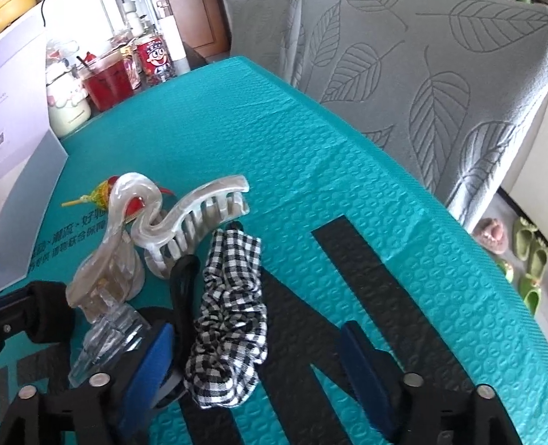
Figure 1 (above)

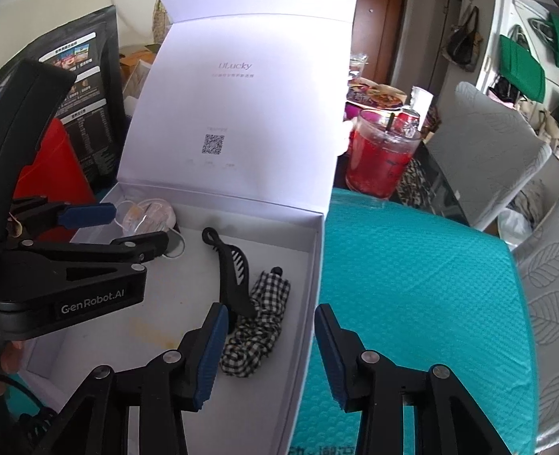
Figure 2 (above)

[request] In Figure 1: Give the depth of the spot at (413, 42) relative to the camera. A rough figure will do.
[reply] 269 mm.
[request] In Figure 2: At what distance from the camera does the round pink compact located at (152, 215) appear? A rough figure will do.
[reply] 214 mm.
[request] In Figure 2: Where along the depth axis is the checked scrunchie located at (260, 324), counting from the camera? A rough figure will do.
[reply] 168 mm.
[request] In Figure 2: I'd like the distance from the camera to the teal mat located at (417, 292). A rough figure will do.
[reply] 220 mm.
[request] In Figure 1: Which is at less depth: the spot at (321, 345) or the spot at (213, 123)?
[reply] The spot at (321, 345).
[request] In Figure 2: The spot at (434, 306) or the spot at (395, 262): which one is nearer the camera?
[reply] The spot at (434, 306).
